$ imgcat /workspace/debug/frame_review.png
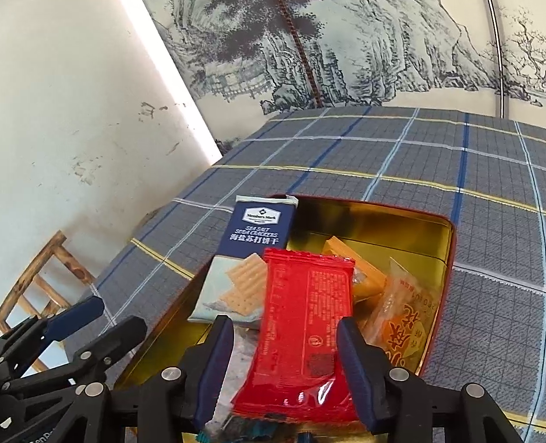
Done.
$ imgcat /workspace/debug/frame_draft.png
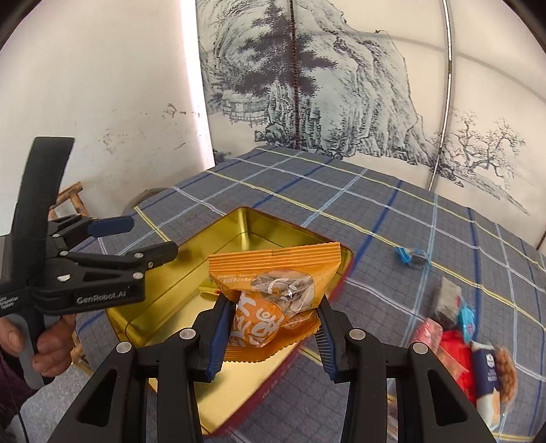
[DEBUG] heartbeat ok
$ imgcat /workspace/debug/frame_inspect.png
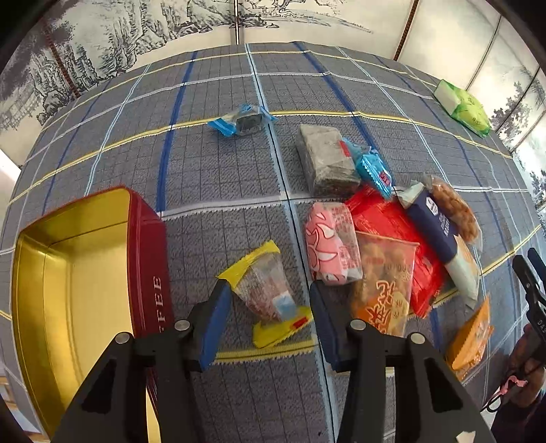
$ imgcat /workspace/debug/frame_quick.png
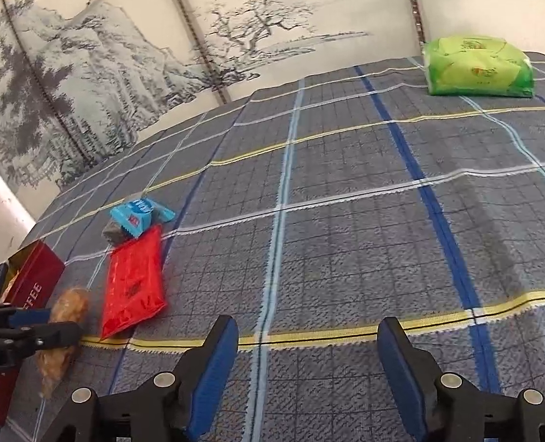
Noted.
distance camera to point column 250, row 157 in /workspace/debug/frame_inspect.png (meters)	0.177
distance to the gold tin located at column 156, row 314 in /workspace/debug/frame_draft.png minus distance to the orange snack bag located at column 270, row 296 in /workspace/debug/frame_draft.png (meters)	0.130
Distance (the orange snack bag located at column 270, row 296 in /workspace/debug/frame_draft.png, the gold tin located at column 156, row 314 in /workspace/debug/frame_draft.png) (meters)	0.207
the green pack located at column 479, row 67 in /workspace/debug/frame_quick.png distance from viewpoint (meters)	0.240
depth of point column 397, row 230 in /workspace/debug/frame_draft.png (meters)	0.337
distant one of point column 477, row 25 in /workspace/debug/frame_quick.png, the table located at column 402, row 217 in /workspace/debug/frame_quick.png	point column 477, row 25 in /workspace/debug/frame_quick.png
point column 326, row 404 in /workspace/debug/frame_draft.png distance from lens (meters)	0.141
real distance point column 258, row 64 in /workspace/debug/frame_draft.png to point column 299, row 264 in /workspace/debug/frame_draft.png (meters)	0.835
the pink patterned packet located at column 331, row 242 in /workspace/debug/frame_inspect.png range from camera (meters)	0.118
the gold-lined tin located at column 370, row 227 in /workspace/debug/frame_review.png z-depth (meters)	0.220
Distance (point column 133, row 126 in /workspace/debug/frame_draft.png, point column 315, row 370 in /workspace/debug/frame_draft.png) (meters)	1.052
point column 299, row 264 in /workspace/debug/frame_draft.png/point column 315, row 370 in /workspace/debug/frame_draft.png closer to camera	point column 299, row 264 in /workspace/debug/frame_draft.png
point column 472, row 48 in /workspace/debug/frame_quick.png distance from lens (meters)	0.250
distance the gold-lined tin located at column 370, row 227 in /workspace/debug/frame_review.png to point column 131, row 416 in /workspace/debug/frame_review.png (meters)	0.214
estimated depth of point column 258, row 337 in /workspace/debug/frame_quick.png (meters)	0.147
